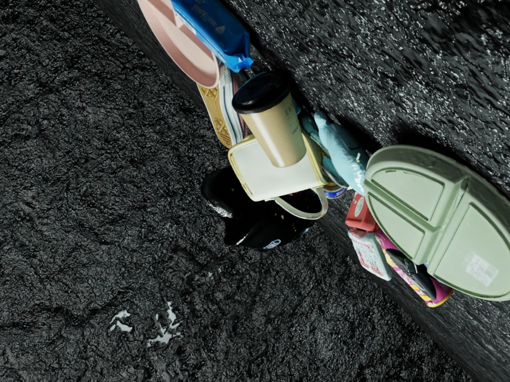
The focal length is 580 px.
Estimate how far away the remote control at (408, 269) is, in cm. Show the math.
Opposite edges: (385, 248), (436, 298)
Actual span parallel to the image plane ≈ 10.8 cm
Span in pixels = √((436 − 385)² + (298 − 248)²) = 71 px
Distance from the camera = focal length × actual span / span in pixels = 580 × 10.8 / 71 = 88.2 cm
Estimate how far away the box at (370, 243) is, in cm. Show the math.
Opposite edges: (354, 193), (381, 278)
Actual span parallel to the image plane ≈ 15.2 cm
Span in pixels = √((381 − 354)² + (278 − 193)²) = 89 px
Distance from the camera = focal length × actual span / span in pixels = 580 × 15.2 / 89 = 99.1 cm
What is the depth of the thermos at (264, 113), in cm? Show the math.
Opposite edges: (249, 79), (303, 157)
Actual span parallel to the image plane ≈ 14.5 cm
Span in pixels = √((303 − 249)² + (157 − 79)²) = 95 px
Distance from the camera = focal length × actual span / span in pixels = 580 × 14.5 / 95 = 88.5 cm
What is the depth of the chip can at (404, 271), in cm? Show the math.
Opposite edges: (374, 234), (450, 297)
Actual span parallel to the image plane ≈ 19.2 cm
Span in pixels = √((450 − 374)² + (297 − 234)²) = 99 px
Distance from the camera = focal length × actual span / span in pixels = 580 × 19.2 / 99 = 112.5 cm
